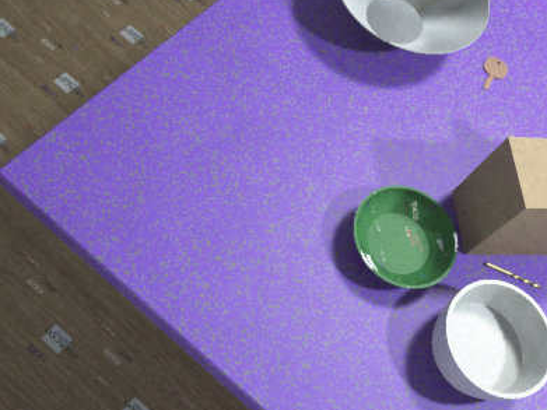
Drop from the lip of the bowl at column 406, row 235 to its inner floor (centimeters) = 2.1
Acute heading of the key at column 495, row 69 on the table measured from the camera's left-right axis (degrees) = 59
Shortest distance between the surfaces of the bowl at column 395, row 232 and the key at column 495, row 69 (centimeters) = 18.4
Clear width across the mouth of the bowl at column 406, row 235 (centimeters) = 9.7
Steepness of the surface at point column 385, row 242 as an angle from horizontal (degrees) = 0
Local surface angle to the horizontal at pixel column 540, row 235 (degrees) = 90
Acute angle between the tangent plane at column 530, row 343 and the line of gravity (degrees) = 10
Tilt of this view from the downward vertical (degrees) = 27
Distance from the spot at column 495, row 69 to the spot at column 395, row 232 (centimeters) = 26.1
